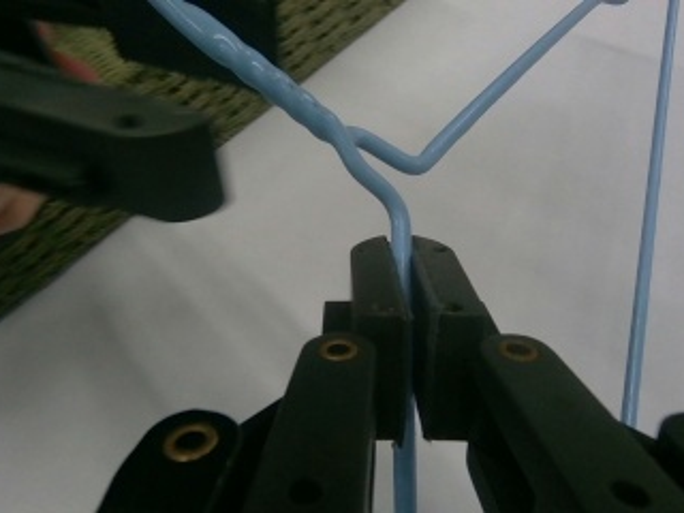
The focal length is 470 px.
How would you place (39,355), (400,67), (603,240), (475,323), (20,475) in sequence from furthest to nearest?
1. (400,67)
2. (39,355)
3. (20,475)
4. (603,240)
5. (475,323)

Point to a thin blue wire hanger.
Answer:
(405, 229)

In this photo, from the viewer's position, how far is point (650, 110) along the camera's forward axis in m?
0.229

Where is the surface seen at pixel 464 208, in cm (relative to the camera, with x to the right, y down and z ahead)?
(6.2, -2.4, 23.3)

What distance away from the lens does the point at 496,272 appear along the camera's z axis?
0.212 m

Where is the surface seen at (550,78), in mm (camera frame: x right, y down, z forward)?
(117, -100, 256)

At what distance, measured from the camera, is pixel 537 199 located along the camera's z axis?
223 mm

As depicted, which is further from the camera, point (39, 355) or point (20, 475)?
point (39, 355)

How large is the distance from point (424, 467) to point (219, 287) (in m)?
0.137

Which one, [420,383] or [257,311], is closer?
[420,383]

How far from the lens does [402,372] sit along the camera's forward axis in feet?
0.262

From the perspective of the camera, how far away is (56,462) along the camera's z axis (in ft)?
0.751

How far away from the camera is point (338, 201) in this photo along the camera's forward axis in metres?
0.256

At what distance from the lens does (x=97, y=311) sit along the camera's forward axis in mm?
265

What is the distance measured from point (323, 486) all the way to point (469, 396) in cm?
3.8

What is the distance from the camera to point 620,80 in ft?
0.795

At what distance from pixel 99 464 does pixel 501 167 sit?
0.246 meters

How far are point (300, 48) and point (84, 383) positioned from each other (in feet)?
0.760
